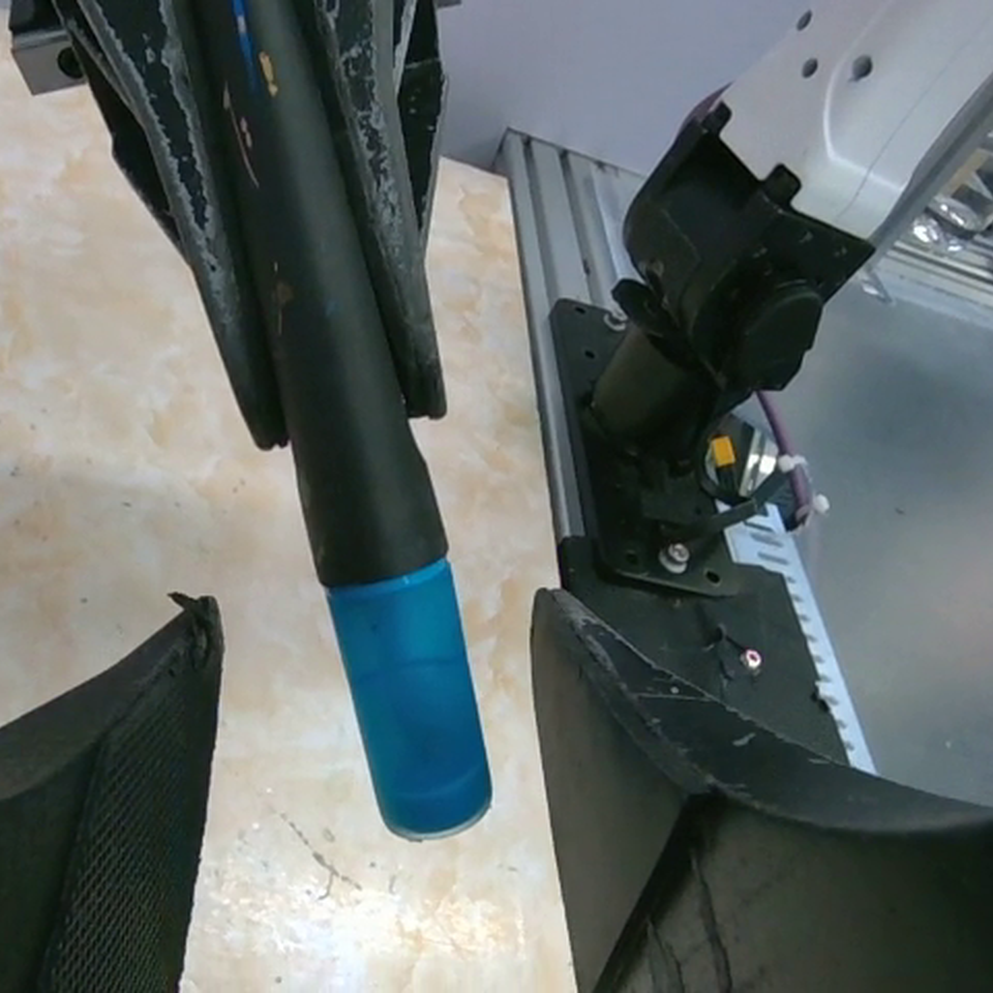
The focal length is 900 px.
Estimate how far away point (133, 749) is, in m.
0.09
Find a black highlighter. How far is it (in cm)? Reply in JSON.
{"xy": [319, 311], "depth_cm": 10.4}
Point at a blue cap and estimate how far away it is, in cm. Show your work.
Position in the image: (408, 694)
Endpoints: (388, 580), (450, 833)
Span in pixels = sqrt((450 - 388)**2 + (833 - 580)**2) = 260 px
True span ~ 3.2 cm
Distance = focal length * true span / span in pixels = 900 * 3.2 / 260 = 11.1 cm
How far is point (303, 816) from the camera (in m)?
0.28
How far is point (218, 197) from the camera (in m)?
0.11
